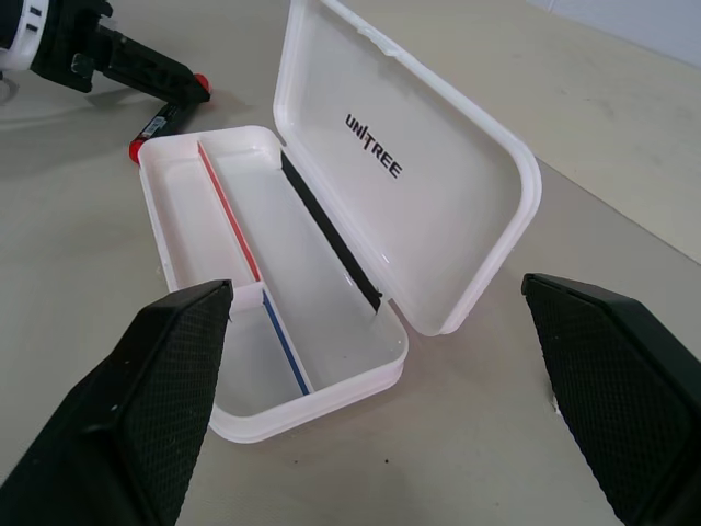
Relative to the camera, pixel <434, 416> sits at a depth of 178 mm.
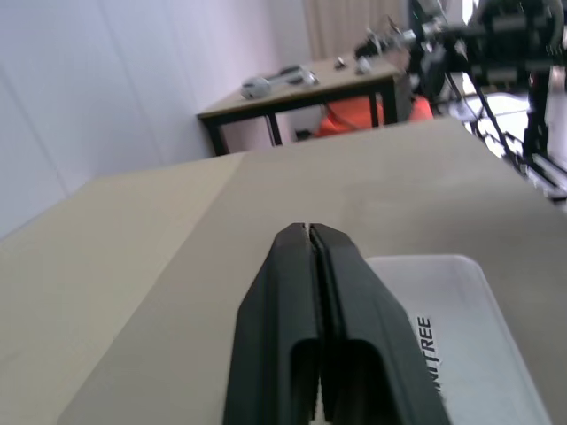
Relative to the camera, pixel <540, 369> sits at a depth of 175 mm.
